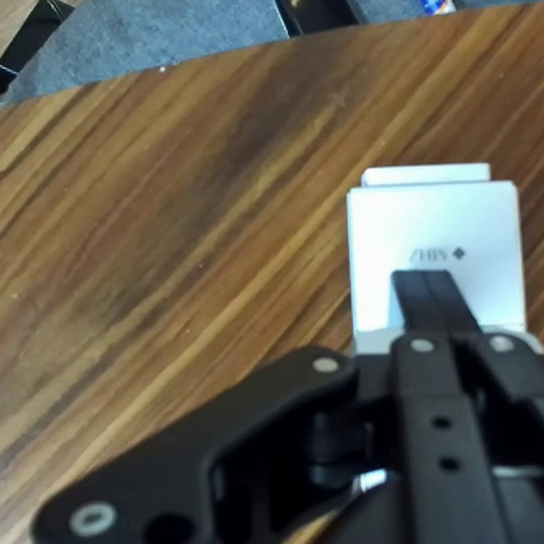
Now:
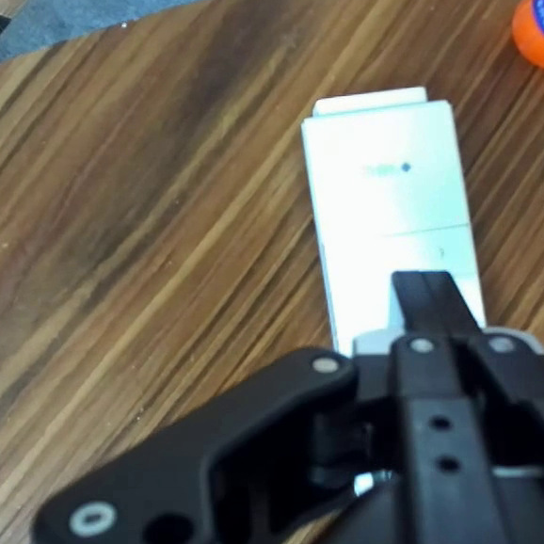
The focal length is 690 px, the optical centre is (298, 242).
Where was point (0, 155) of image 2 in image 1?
[19, 199]
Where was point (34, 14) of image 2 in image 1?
[94, 8]
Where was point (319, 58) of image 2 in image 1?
[370, 121]
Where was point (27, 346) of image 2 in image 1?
[28, 407]
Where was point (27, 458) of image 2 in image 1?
[16, 528]
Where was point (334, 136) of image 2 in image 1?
[382, 211]
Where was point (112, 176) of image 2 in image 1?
[134, 231]
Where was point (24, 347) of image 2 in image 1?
[25, 408]
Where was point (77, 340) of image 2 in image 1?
[81, 406]
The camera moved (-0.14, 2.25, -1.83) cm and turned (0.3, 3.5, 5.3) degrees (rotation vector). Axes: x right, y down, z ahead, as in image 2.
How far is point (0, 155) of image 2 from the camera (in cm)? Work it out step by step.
In image 1: (19, 199)
Lens distortion: small
Corrected for the turn = (19, 199) rotated by (-0.3, -3.5, -5.3) degrees = (-34, 230)
Shift in y = 230 - 155 = 75 px
Pixels from centre = 230 - 242 = -12 px
Depth = (focal length * move down - pixels from centre * move ahead) / shift = (690 * 2.25 - (-12) * (-1.83)) / 75 = (1552.5 - 21.96) / 75 = 1530.54 / 75 = 20.4 cm
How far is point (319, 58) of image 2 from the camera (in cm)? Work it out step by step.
In image 1: (370, 121)
Lens distortion: small
Corrected for the turn = (370, 121) rotated by (-0.3, -3.5, -5.3) degrees = (316, 121)
Shift in y = 121 - 58 = 63 px
Pixels from centre = 121 - 242 = -121 px
Depth = (focal length * move down - pixels from centre * move ahead) / shift = (690 * 2.25 - (-121) * (-1.83)) / 63 = (1552.5 - 221.43) / 63 = 1331.07 / 63 = 21.1 cm
